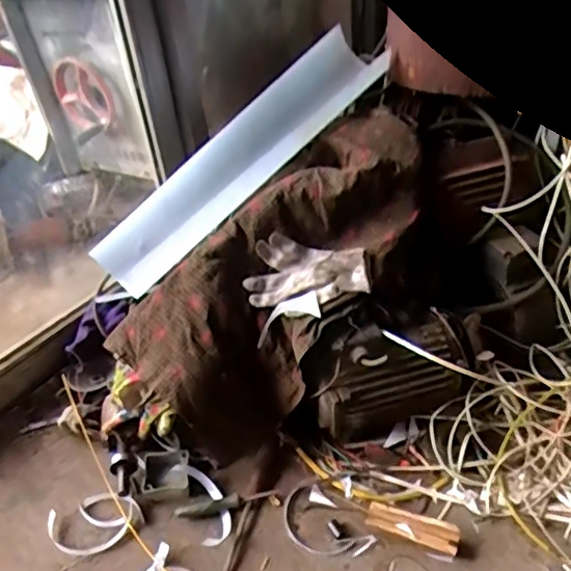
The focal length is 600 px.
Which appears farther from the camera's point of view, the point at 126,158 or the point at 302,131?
the point at 126,158

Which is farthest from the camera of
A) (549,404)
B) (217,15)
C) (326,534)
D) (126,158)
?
(126,158)

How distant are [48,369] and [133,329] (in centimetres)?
33.2

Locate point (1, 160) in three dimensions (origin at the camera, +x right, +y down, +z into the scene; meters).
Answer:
(-0.518, -0.228, 1.102)

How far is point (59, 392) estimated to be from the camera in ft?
3.67

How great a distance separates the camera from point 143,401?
91.5cm

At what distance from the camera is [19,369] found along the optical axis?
110.3 centimetres

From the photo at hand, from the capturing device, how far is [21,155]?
1145 mm

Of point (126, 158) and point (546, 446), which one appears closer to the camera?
point (546, 446)

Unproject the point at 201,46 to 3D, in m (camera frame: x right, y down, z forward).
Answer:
(-0.158, -0.452, 1.143)

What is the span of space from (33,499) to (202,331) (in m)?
0.41

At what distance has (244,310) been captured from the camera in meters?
0.94

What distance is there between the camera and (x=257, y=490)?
96.1cm

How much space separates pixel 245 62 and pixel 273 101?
0.862ft

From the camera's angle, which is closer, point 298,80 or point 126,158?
point 298,80

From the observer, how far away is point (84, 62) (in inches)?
48.59

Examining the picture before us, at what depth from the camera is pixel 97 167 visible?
1.55m

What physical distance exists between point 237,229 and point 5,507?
0.58 m

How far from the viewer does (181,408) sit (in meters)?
0.87

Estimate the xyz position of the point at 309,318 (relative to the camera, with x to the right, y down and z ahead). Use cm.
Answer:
(3.7, 5.0, 91.7)

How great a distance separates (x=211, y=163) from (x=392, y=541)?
69.3cm

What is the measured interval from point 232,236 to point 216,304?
11.3cm

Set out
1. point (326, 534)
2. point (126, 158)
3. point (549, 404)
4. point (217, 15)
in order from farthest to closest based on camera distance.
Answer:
point (126, 158), point (217, 15), point (549, 404), point (326, 534)
